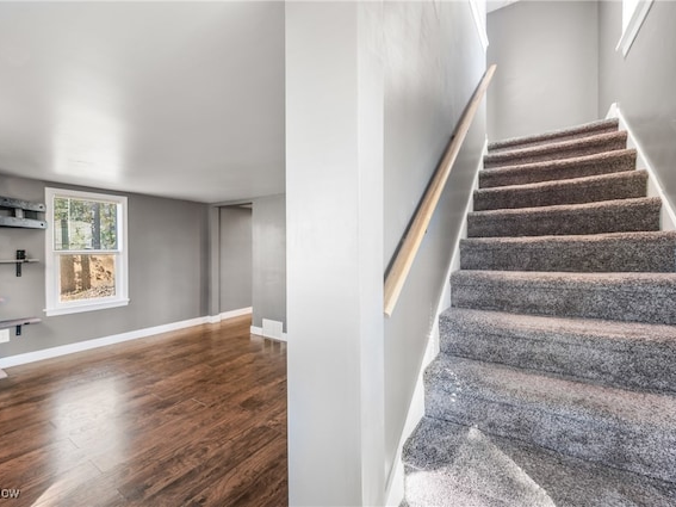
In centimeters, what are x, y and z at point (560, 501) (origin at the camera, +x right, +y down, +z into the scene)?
(61, 68, 87)

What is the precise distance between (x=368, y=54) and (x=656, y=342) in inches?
52.3

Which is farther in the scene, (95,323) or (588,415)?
(95,323)

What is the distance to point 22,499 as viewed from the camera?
5.21ft

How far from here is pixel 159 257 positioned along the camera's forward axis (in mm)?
4827

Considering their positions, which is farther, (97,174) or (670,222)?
(97,174)

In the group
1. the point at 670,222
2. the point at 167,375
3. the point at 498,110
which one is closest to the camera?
the point at 670,222

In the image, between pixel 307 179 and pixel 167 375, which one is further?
pixel 167 375

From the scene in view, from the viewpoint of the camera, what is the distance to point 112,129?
2086mm

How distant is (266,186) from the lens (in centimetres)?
414

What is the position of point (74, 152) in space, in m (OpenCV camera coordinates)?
(-2.16, -0.83, 2.55)

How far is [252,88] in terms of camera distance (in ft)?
5.33

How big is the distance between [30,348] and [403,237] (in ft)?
15.1

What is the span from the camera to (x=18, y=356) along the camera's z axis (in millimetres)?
3442

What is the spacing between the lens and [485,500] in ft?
2.95

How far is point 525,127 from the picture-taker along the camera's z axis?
12.2 feet

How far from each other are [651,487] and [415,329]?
766 mm

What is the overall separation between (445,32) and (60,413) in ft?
12.3

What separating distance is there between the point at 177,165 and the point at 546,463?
339cm

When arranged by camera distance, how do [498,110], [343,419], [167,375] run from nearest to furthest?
[343,419] < [167,375] < [498,110]

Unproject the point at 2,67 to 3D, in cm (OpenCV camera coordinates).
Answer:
(-147, -81, 136)

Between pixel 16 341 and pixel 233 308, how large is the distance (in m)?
2.91

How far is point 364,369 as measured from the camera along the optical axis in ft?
2.51
